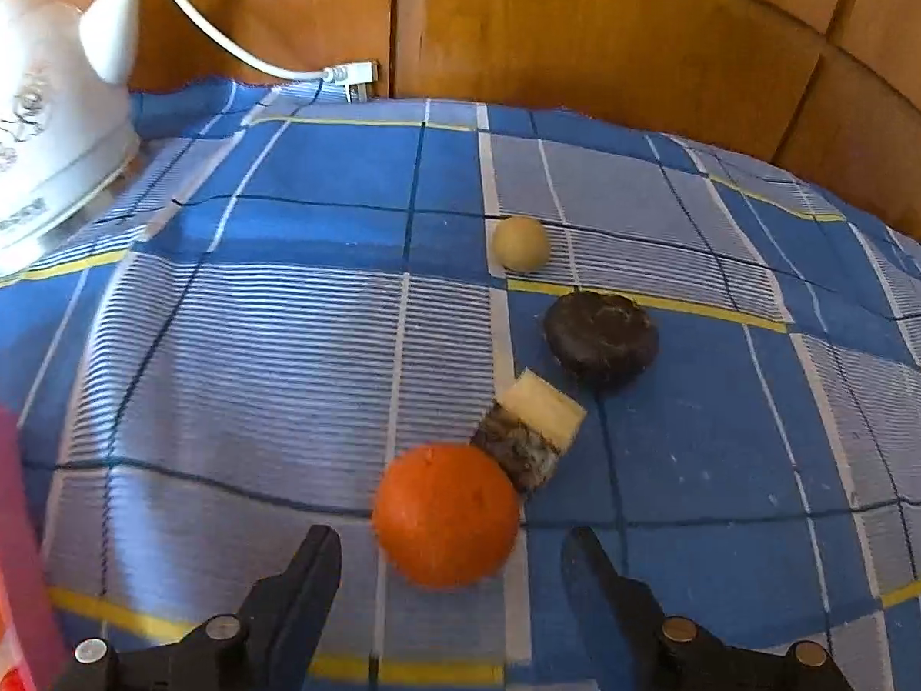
Prompt: For my lab report, what is the width of the small tan ball-shaped fruit at column 520, row 243 in centimeters?
Response: Approx. 2.8 cm

Prompt: The dark round fruit at column 602, row 339 is how far from the camera in centimeters?
Response: Approx. 16.5 cm

Prompt: Tell me the distance between the camera and the blue checked cloth. (in centimeters)
Response: Approx. 16.9 cm

Prompt: Give the depth of the orange relative to the camera. (in centimeters)
Response: Approx. 11.1 cm

